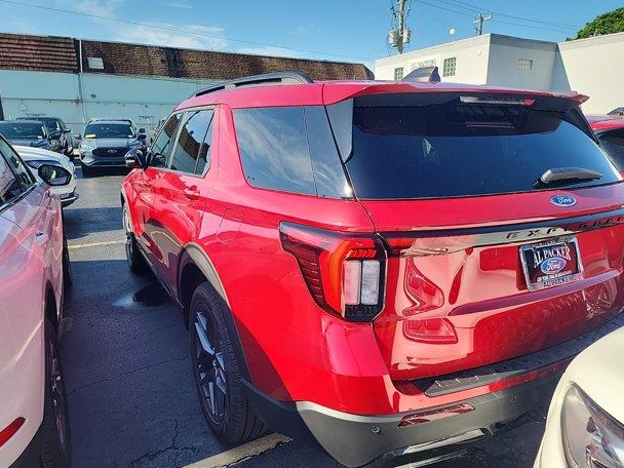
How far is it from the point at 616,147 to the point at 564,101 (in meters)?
2.69

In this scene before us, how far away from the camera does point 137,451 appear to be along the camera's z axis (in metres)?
2.48

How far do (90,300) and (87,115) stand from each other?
2929 centimetres

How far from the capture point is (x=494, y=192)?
73.3 inches

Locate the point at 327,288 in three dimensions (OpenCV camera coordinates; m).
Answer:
(0.06, 0.19, 1.65)

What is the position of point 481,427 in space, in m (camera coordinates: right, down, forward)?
(0.64, 0.73, 1.75)

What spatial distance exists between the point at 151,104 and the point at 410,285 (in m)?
33.4

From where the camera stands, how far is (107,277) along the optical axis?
5.29 m

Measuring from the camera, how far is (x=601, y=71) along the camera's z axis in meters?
24.0

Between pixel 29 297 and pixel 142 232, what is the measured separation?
2.47 m

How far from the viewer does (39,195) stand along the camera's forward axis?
3.38 m

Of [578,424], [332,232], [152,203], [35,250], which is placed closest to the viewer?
[578,424]

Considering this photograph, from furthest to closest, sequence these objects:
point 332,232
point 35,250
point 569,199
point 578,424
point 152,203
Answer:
1. point 152,203
2. point 35,250
3. point 569,199
4. point 332,232
5. point 578,424

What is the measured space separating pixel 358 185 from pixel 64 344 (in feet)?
10.1

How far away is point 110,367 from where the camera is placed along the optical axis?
334 centimetres

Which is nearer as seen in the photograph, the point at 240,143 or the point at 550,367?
the point at 550,367

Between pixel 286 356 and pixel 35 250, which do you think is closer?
pixel 286 356

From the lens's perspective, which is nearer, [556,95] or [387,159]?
[387,159]

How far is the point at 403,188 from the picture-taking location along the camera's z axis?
5.69 feet

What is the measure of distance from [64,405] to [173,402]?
682 mm

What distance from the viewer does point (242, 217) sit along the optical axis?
2.13 metres

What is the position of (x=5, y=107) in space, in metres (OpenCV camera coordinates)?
(-18.20, -7.53, 27.74)

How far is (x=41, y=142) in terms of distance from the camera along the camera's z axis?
1326 cm
